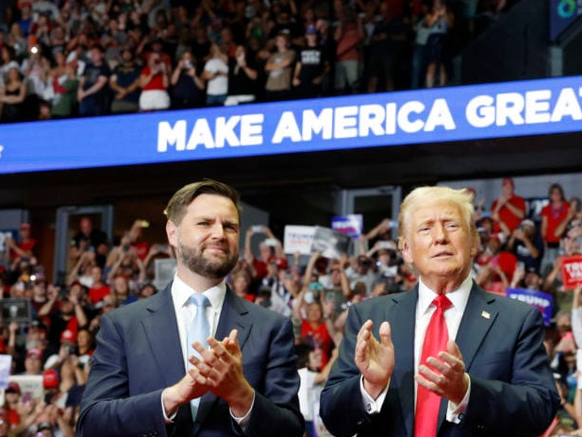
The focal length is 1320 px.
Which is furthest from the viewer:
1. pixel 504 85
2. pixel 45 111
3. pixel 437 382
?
pixel 45 111

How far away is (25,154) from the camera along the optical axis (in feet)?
49.6

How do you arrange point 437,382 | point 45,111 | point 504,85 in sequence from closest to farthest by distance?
point 437,382, point 504,85, point 45,111

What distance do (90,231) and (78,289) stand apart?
81.6 inches

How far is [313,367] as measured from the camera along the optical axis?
1082 centimetres

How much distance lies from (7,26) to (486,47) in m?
7.77

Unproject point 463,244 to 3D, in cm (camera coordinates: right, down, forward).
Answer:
(47, 7, 354)

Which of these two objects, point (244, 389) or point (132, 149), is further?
point (132, 149)

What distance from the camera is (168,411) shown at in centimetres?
343

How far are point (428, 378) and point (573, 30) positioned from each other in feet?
33.8

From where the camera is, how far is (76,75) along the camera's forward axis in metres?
15.7

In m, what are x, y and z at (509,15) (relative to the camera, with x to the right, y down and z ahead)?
(2.29, -2.12, 13.68)

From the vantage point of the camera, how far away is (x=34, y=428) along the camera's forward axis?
11369mm

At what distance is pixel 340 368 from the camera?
11.8 feet

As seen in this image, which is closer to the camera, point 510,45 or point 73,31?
point 510,45

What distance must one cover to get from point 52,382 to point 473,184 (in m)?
5.62

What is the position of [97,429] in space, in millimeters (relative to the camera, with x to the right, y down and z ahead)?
(-508, 557, 3523)

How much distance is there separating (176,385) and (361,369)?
47cm

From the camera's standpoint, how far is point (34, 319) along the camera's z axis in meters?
13.6

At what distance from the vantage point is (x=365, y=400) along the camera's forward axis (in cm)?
343

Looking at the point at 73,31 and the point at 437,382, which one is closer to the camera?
the point at 437,382

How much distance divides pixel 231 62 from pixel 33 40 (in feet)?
11.4

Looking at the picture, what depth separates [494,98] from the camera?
12.7 m
